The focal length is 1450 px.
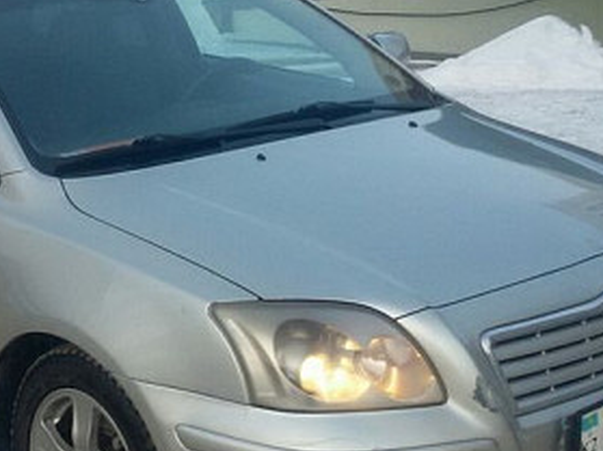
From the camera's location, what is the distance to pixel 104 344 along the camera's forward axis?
335 centimetres

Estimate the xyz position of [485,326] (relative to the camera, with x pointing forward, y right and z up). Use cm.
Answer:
(323, 40, -22)

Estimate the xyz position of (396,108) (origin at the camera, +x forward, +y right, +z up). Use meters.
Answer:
(4.59, 0.30, 0.36)

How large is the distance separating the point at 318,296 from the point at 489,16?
17.7m

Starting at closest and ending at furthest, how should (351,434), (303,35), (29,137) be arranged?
1. (351,434)
2. (29,137)
3. (303,35)

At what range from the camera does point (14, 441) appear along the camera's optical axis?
12.5 ft

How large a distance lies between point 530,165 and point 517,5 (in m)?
17.0

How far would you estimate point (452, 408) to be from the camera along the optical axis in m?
3.16

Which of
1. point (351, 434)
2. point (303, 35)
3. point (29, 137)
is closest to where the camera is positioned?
point (351, 434)

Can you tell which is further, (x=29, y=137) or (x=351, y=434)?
(x=29, y=137)

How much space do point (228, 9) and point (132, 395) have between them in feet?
6.54

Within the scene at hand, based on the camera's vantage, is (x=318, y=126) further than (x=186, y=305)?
Yes

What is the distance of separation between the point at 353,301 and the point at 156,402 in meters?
0.50

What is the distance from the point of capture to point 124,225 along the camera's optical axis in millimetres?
3539

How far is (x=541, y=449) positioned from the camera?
127 inches

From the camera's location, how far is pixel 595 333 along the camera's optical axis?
11.1 feet

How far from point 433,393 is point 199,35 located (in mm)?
1847

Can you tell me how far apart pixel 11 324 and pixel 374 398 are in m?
1.03

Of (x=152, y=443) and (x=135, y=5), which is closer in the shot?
(x=152, y=443)

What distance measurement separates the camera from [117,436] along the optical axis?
346cm

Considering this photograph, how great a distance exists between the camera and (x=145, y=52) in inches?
173

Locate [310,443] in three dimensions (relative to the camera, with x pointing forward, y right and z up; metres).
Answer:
(3.09, 0.02, -0.47)

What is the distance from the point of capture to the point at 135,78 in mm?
4263
